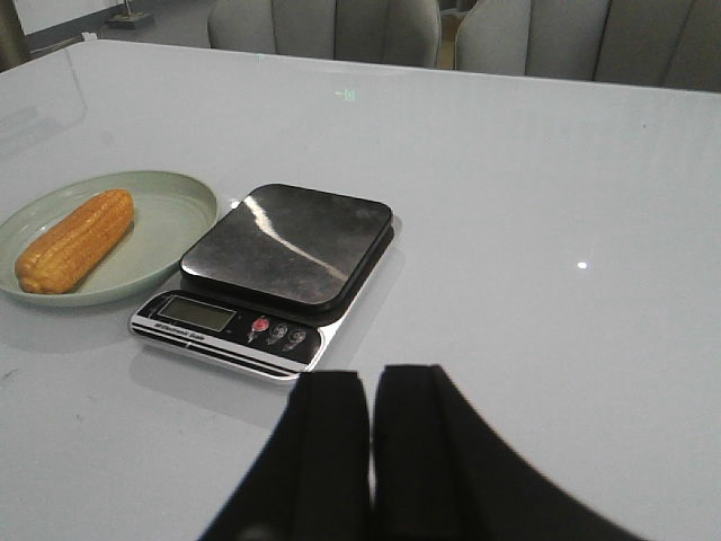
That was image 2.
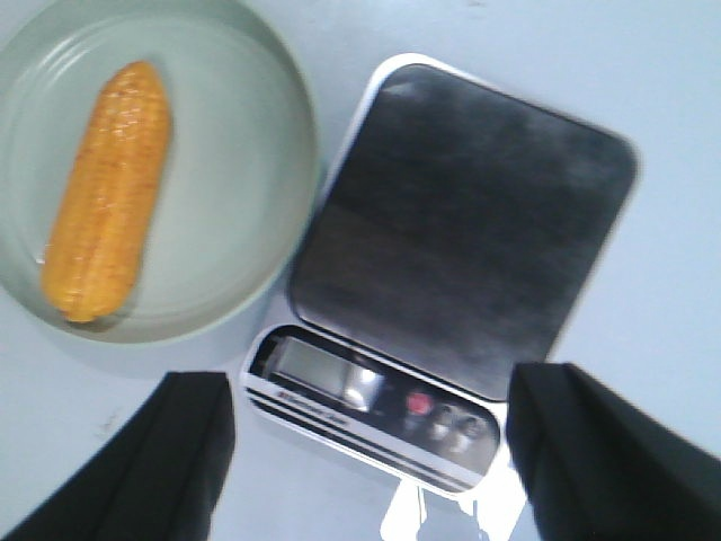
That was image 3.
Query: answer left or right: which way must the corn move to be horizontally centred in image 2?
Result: right
